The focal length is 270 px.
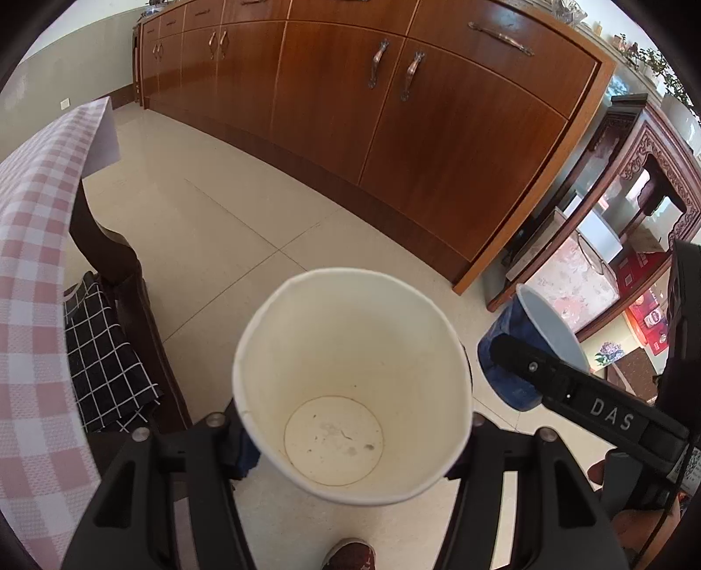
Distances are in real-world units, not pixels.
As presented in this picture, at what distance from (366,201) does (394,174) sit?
0.453 ft

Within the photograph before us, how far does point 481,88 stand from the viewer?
35.8 centimetres

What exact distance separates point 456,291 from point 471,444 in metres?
0.72

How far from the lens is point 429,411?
0.09 meters

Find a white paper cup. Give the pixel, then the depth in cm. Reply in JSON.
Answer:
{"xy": [350, 386], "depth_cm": 12.1}

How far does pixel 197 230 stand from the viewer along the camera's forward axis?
65.7 centimetres

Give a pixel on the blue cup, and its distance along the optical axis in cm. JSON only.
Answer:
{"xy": [522, 324], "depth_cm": 12.5}

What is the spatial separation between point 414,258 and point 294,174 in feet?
1.64

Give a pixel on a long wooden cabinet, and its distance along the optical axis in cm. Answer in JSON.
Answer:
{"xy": [394, 109], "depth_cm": 50.6}

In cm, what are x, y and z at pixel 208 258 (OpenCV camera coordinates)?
(-33.9, -10.2, 61.5)

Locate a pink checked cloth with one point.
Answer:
[31,262]

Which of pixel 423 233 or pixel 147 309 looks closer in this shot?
pixel 147 309

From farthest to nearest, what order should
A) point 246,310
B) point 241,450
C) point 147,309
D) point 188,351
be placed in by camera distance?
point 246,310 > point 188,351 > point 147,309 > point 241,450

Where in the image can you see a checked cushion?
(104, 350)

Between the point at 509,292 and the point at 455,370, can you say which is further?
the point at 509,292

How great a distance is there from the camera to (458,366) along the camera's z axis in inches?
3.13

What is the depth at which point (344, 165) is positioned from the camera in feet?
2.31

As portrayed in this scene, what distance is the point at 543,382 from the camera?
9.7 cm

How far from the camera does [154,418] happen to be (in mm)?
312

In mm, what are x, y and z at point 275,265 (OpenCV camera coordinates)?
(-165, -83, 648)

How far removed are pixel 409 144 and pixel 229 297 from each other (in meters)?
0.55

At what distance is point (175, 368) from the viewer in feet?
1.49
